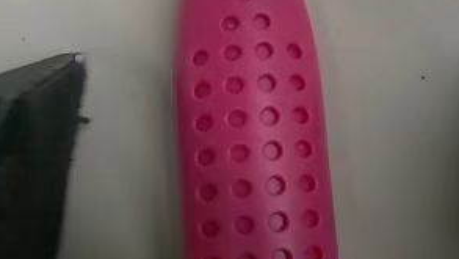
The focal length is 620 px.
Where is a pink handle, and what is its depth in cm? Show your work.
Pixel: (254, 153)
Opposite edges: (182, 177), (327, 166)
Size in pixels = sqrt((327 - 182)**2 + (177 - 166)**2) = 145 px
Physical size ~ 2.0 cm
Depth = focal length * physical size / size in pixels = 620 * 2.0 / 145 = 8.6 cm
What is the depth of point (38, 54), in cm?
10.2
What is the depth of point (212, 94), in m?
0.086
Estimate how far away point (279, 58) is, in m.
0.087
